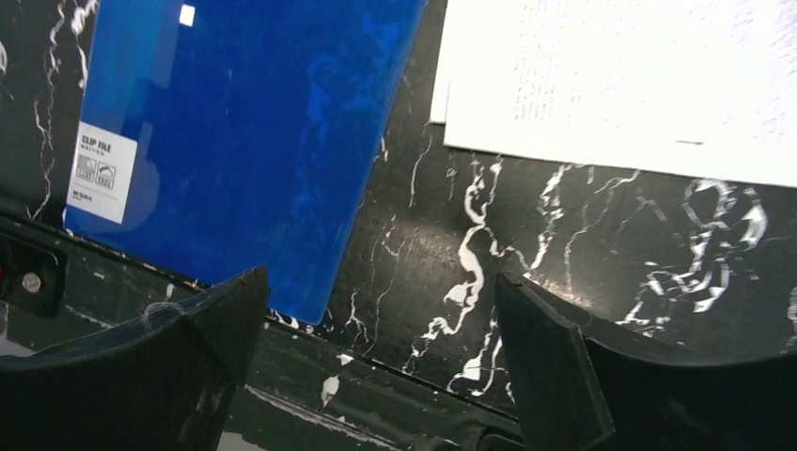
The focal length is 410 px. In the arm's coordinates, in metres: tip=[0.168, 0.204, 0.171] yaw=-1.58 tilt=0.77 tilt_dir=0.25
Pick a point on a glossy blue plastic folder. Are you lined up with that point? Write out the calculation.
Glossy blue plastic folder: at (242, 88)
Spot straight below the gripper: (436, 224)
Error right in the picture ≈ -0.152 m
Error up in the picture ≈ 0.104 m
Picture right, in the arm's axes = (cos(yaw), sin(yaw)) = (cos(-1.58), sin(-1.58)) = (-0.009, -1.000)
Picture up, in the arm's axes = (-sin(yaw), cos(yaw)) = (1.000, -0.009)
Move = error right × picture right + error up × picture up = -0.152 × (-0.009, -1.000) + 0.104 × (1.000, -0.009) = (0.105, 0.151) m
Goal = tip + move = (0.168, 0.204) + (0.105, 0.151) = (0.273, 0.355) m
Distance to move = √(0.105² + 0.151²) = 0.184 m
Lined up (within 0.02 m)? 0.184 ≥ 0.02, so no
